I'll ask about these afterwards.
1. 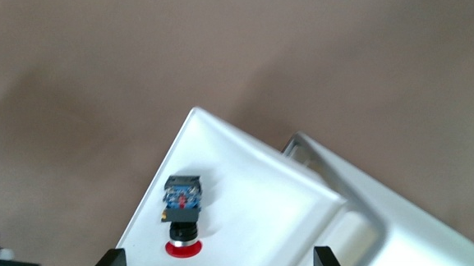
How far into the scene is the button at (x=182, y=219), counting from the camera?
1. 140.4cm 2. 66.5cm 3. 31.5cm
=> 3. 31.5cm
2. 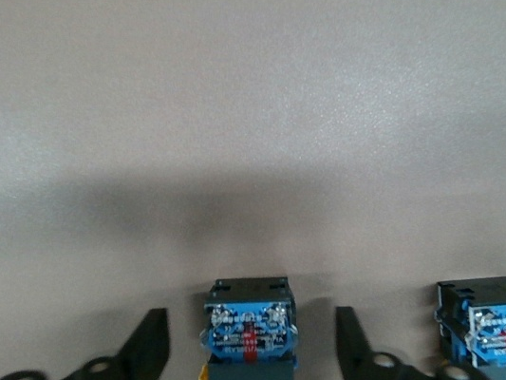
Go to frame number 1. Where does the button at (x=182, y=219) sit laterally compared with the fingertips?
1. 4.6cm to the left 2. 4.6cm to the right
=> 1. 4.6cm to the left
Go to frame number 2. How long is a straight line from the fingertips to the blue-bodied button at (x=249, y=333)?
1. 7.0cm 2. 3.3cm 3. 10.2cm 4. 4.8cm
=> 2. 3.3cm
